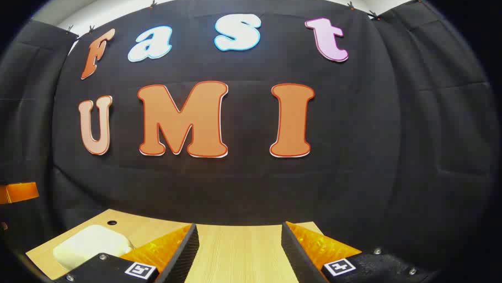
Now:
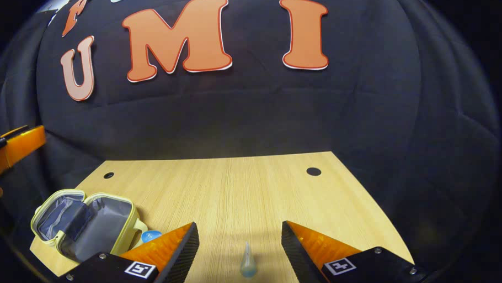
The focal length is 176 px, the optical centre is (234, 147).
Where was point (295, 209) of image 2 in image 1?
[274, 268]
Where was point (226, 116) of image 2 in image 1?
[220, 193]
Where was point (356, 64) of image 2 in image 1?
[337, 145]
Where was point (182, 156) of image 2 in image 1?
[180, 221]
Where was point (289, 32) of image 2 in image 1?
[277, 122]
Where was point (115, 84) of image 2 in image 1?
[128, 149]
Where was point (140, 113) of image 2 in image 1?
[147, 180]
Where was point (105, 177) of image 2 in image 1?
[108, 223]
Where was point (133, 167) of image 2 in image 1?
[135, 221]
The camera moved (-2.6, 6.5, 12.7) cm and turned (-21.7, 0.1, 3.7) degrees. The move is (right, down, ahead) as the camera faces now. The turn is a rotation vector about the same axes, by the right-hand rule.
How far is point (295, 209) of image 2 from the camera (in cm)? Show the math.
Match in image 1: (274, 268)
Lens distortion: too large to triangulate
Depth: about 42.0 cm
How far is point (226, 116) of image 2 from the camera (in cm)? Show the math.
Match in image 1: (220, 193)
Lens distortion: too large to triangulate
Depth: about 60.8 cm
